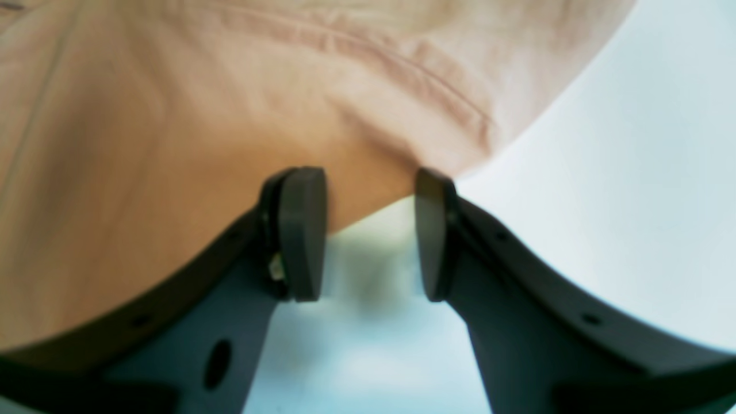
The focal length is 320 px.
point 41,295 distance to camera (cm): 12.0
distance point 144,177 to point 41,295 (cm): 6.1
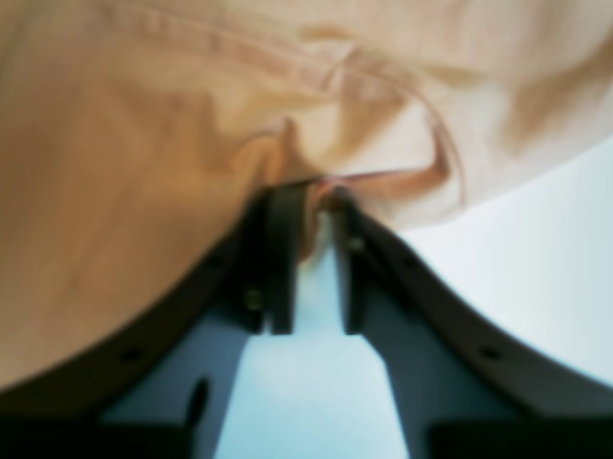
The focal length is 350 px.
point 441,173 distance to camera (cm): 11.2
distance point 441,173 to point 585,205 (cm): 6.2
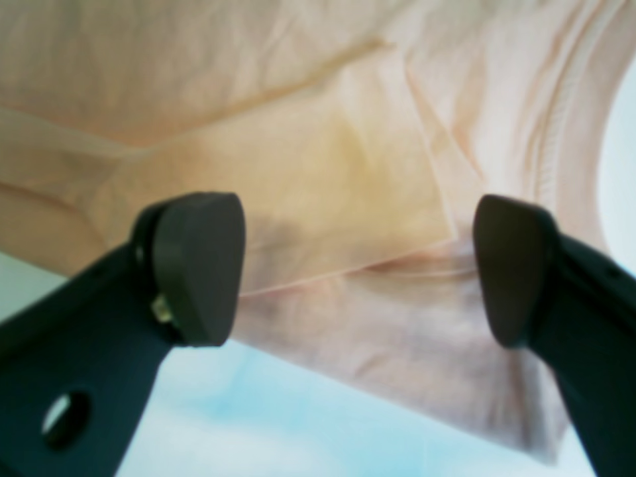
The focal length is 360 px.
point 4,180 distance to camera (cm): 23.1
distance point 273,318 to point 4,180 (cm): 18.4
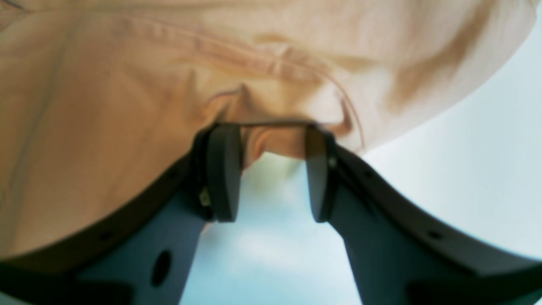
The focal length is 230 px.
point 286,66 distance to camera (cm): 11.1
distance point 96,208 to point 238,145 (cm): 7.5
